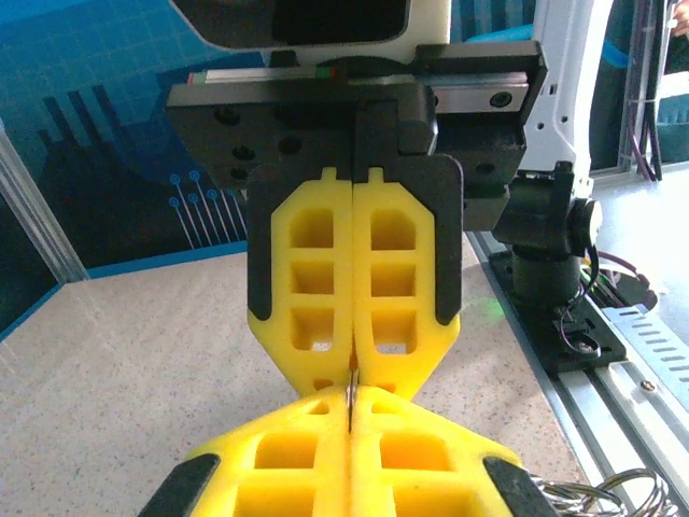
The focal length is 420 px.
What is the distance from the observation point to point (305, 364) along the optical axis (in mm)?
97

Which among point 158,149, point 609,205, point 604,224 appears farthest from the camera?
point 158,149

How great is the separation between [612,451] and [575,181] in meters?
0.21

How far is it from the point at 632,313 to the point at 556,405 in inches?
5.61

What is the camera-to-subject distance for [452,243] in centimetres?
9.8

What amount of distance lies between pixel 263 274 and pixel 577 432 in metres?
0.31

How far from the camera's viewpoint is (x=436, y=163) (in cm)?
10.0

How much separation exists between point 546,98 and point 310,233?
1.052 feet

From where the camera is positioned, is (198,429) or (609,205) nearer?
(198,429)

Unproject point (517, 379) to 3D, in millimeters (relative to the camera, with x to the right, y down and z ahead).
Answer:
(151, 106, 363)

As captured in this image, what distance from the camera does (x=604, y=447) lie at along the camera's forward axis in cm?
29.5

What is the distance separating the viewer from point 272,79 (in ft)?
0.37

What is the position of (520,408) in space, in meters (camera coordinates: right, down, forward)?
(0.143, 0.122, 0.337)

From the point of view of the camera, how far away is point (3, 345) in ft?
2.01

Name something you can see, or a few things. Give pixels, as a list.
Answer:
- keyring [350,394]

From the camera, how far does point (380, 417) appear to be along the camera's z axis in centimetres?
7.6

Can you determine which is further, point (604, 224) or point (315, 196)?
point (604, 224)

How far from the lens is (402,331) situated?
0.338 feet
